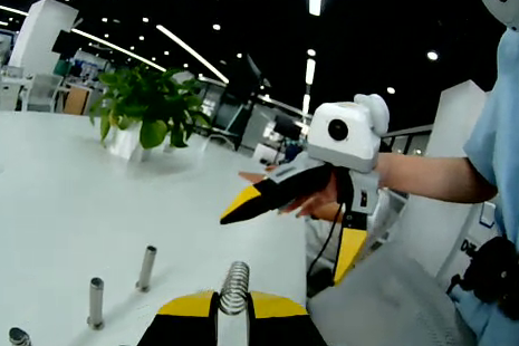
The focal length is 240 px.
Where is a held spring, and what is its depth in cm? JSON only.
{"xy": [236, 289], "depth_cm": 12.2}
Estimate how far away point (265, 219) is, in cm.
63.7
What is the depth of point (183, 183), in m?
0.660
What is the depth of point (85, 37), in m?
4.424
